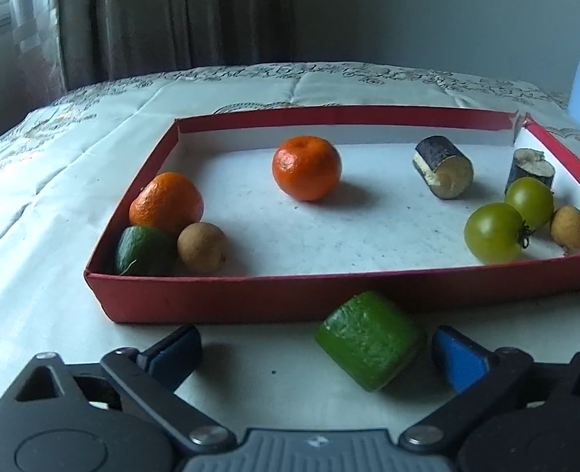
closest to lens, the point at (456, 59) or the point at (225, 370): the point at (225, 370)
closest to lens, the point at (569, 43) or the point at (208, 163): the point at (208, 163)
closest to lens, the point at (365, 370) or the point at (532, 143): the point at (365, 370)
camera depth of the point at (53, 15): 52.4 cm
